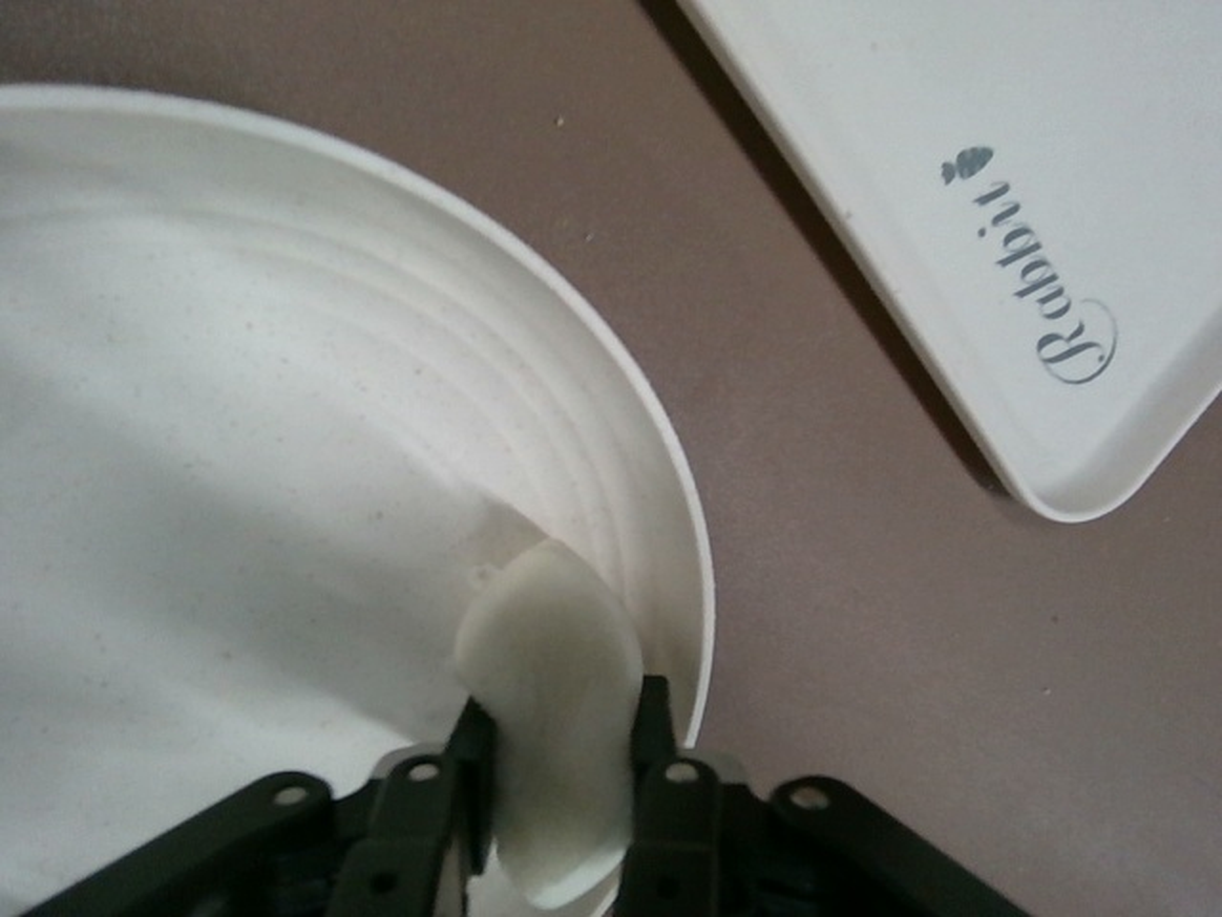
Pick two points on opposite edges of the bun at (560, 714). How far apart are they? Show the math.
Real size ≈ 6.3 cm
Endpoints: (523, 552), (598, 882)
Size in pixels = √((598 - 523)² + (882 - 552)²) = 338 px
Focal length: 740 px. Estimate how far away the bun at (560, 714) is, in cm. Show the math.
Depth = focal length × real size / size in pixels = 740 × 6.3 / 338 = 13.8 cm
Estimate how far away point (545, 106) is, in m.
0.152
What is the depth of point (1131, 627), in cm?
25.5
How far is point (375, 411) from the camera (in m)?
0.148
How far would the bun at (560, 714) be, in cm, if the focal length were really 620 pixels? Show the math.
Depth = focal length × real size / size in pixels = 620 × 6.3 / 338 = 11.6 cm
